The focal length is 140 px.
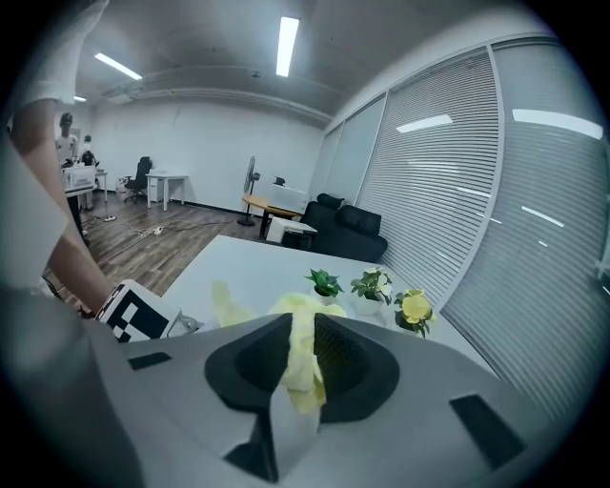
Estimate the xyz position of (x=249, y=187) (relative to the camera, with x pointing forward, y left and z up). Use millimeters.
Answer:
(2840, 1155, 1178)

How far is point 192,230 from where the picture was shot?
197.2 cm

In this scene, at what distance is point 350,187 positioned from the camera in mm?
1567

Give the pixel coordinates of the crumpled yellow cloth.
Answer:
(296, 368)

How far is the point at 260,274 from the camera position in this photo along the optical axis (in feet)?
1.48

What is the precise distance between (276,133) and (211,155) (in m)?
1.59

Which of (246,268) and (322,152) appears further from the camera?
(322,152)

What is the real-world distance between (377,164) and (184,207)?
3855 mm

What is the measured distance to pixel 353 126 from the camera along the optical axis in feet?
5.60

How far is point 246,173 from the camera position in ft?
9.84

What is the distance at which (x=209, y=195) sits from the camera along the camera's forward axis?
297.9 cm

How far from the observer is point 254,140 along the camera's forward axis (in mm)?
2760

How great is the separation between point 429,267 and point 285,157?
133.93 inches

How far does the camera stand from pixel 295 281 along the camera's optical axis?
472mm

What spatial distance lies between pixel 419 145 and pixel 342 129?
1.84m

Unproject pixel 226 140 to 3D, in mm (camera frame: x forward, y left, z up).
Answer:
(2611, 1742, 2306)

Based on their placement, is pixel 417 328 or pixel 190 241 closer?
pixel 417 328

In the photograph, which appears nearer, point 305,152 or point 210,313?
point 210,313
